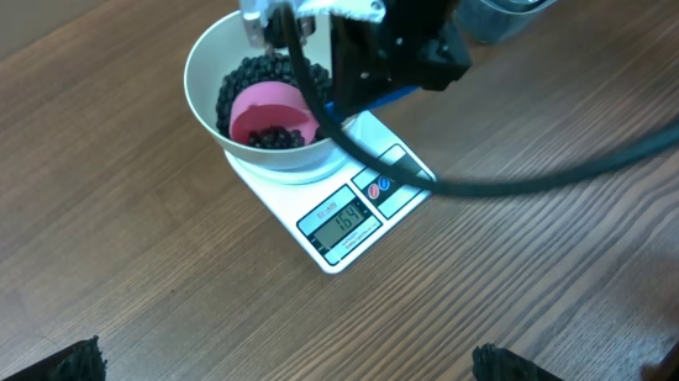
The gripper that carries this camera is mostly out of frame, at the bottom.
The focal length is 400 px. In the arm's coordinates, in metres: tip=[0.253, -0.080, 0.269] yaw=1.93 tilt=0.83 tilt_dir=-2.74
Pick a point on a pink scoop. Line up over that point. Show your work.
Pink scoop: pixel (268, 105)
Where the gripper would land: (310, 374)
Error right in the image ~ -0.032 m
Error up in the image ~ 0.205 m
Image right, in the arm's axes = (cos(yaw), sin(yaw)) = (cos(1.93), sin(1.93)) = (-0.352, 0.936)
Image up, in the arm's axes = (-sin(yaw), cos(yaw)) = (-0.936, -0.352)
Move = error right * image right + error up * image up = -0.032 * (-0.352, 0.936) + 0.205 * (-0.936, -0.352) = (-0.181, -0.102) m
Target = tip + move = (0.253, -0.080) + (-0.181, -0.102) = (0.072, -0.182) m
Distance to move = sqrt((-0.181)**2 + (-0.102)**2) = 0.208 m
Lined up before moving (within 0.02 m)? 0.208 >= 0.02, so no
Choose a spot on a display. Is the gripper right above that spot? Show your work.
Display: pixel (348, 217)
Where the gripper would land: (310, 374)
Error right in the image ~ 0.038 m
Error up in the image ~ 0.144 m
Image right, in the arm's axes = (cos(yaw), sin(yaw)) = (cos(1.93), sin(1.93)) = (-0.352, 0.936)
Image up, in the arm's axes = (-sin(yaw), cos(yaw)) = (-0.936, -0.352)
Move = error right * image right + error up * image up = 0.038 * (-0.352, 0.936) + 0.144 * (-0.936, -0.352) = (-0.148, -0.015) m
Target = tip + move = (0.253, -0.080) + (-0.148, -0.015) = (0.105, -0.095) m
Distance to move = sqrt((-0.148)**2 + (-0.015)**2) = 0.149 m
Lined up (within 0.02 m)? 0.149 >= 0.02, so no
